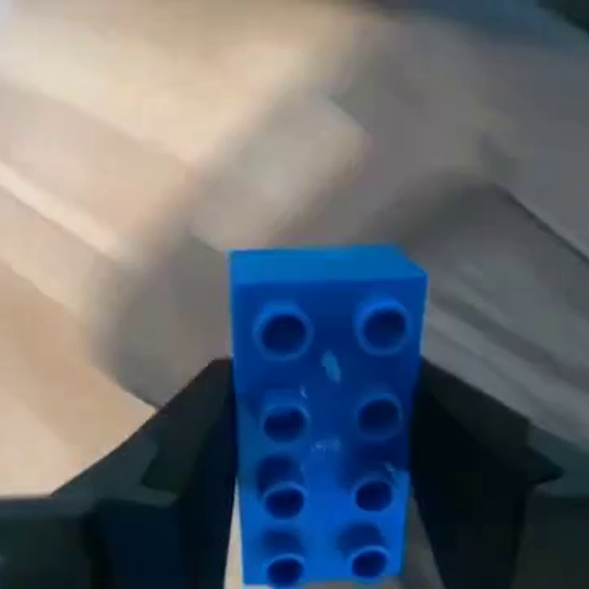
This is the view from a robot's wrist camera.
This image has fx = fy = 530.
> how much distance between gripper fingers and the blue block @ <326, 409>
My estimate: 2.1 cm.
